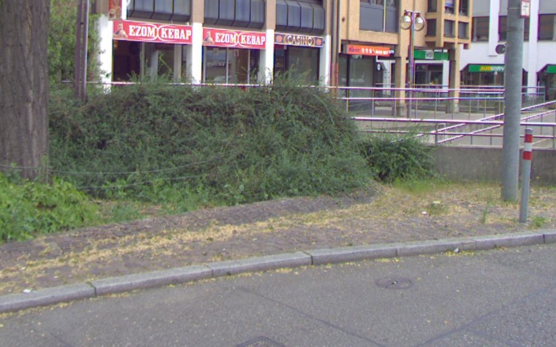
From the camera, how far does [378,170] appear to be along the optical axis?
964 centimetres

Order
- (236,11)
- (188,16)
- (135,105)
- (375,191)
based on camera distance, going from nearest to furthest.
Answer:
(375,191) → (135,105) → (188,16) → (236,11)

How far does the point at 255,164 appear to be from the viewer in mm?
7924

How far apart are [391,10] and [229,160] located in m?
20.7

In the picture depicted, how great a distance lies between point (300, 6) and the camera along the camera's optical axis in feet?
73.7

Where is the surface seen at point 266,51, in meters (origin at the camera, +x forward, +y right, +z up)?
(21.48, -0.41, 3.95)

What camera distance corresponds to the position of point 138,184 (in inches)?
297

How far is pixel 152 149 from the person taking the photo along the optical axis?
8.10 metres

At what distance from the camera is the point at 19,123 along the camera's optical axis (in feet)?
19.7

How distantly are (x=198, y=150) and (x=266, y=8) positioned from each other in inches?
553

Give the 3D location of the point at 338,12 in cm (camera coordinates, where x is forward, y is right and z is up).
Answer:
(2398, 227, 580)

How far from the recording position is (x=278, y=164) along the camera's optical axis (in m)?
7.93

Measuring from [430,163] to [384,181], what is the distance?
94 centimetres

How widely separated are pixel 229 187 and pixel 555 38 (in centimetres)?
4063

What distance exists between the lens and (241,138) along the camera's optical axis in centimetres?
828

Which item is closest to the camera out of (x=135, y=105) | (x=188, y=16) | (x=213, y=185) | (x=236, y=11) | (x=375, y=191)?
(x=213, y=185)

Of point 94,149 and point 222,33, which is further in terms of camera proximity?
point 222,33

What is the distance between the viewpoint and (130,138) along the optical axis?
837cm

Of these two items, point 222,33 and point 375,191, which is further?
point 222,33

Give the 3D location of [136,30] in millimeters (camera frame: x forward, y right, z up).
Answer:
(17333, -3947, 3829)

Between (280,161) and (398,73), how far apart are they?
68.6 feet

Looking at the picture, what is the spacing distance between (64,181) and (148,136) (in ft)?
4.85

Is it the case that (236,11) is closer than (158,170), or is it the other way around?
(158,170)
